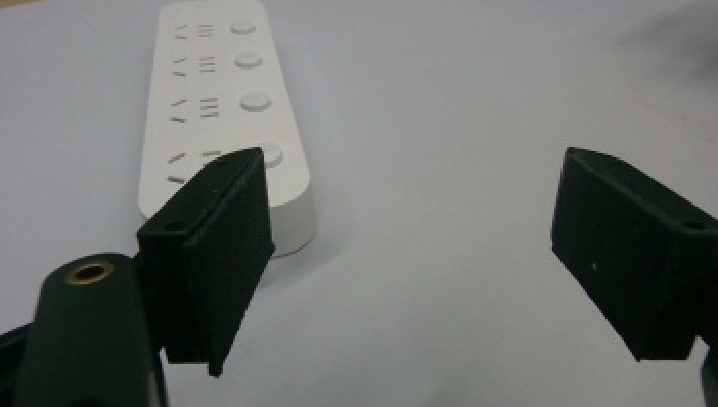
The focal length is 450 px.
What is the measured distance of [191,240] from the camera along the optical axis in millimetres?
75

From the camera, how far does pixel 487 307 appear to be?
0.181 meters

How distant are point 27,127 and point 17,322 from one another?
0.430ft

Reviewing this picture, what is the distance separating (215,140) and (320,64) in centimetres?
13.9

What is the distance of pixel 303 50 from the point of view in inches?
12.96

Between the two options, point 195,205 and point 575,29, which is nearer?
point 195,205

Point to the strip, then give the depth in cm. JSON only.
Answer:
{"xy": [226, 107], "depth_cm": 21.9}

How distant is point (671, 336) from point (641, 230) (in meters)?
0.020

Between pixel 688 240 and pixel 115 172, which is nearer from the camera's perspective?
pixel 688 240

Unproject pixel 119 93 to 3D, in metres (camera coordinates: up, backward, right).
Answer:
(0.068, -0.279, -0.147)

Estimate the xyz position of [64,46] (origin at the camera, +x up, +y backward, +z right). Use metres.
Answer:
(0.110, -0.318, -0.206)

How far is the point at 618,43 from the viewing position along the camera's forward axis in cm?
35.3

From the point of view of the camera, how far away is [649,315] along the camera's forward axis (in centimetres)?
7.6

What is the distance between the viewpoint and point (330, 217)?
8.50 inches

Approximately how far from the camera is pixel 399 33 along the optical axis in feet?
1.160

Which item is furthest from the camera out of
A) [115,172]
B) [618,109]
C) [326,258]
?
[618,109]

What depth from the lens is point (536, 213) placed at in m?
0.219

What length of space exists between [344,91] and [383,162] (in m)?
0.074
